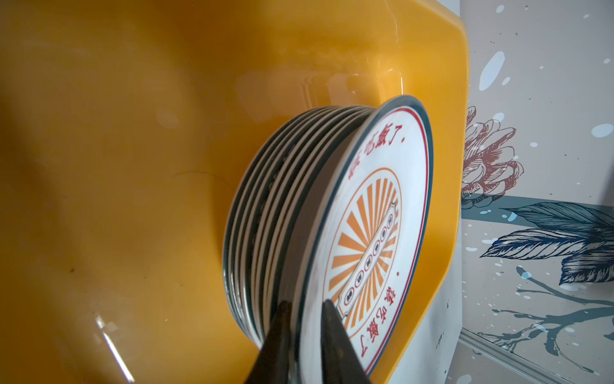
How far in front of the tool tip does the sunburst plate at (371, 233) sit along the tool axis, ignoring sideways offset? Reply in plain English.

The along-axis distance from the fingertips to the sunburst plate at (371, 233) works out to 55 mm.

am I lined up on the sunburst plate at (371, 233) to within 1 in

No

